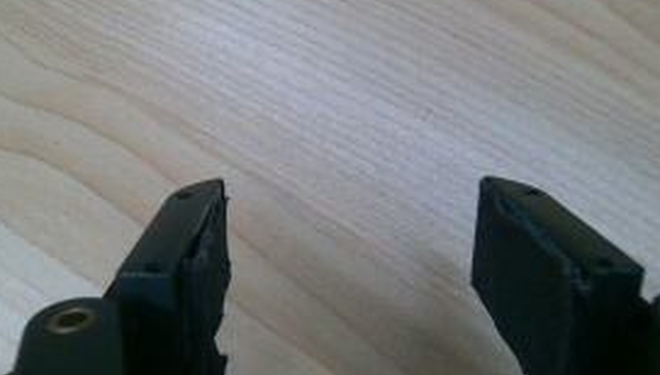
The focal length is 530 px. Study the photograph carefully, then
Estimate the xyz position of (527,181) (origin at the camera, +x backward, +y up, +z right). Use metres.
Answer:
(-0.131, 0.002, 0.048)

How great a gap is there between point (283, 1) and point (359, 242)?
7.4cm

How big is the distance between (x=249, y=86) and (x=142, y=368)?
3.54 inches

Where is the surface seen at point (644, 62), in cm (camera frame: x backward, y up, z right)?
(-14.0, 3.3, 8.1)

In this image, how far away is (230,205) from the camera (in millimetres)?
132

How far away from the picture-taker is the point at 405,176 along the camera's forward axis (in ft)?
0.435

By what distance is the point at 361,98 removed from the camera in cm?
14.0

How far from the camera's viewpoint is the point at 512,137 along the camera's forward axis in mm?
135

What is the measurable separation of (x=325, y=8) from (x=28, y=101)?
0.088 meters

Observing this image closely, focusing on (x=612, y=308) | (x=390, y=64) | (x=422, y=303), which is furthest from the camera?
(x=390, y=64)

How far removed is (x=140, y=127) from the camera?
0.140 meters

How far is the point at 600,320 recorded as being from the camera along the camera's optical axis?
0.070 meters

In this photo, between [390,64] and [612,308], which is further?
[390,64]

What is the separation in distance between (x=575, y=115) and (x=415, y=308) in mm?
64

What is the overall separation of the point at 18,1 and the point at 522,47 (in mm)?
149

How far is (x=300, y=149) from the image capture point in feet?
0.447

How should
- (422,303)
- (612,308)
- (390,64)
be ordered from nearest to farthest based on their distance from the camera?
(612,308) < (422,303) < (390,64)

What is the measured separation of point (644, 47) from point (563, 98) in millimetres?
27

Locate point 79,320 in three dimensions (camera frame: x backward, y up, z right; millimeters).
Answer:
(-65, -17, -32)

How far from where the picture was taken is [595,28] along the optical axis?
14.4cm

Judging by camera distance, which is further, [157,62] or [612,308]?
[157,62]

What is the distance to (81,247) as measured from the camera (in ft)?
0.428

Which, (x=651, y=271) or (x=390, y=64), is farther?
(x=390, y=64)
